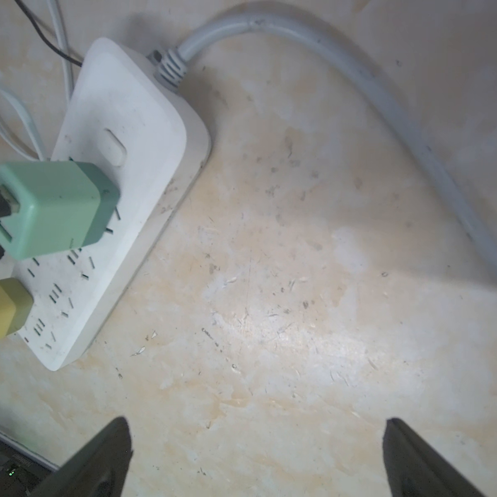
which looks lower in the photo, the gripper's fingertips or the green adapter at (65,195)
the gripper's fingertips
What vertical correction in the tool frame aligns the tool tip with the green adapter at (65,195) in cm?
5.3 centimetres up
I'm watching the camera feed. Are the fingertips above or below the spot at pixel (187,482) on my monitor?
above
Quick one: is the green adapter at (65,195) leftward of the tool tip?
yes
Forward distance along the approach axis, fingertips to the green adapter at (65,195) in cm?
6.7 centimetres
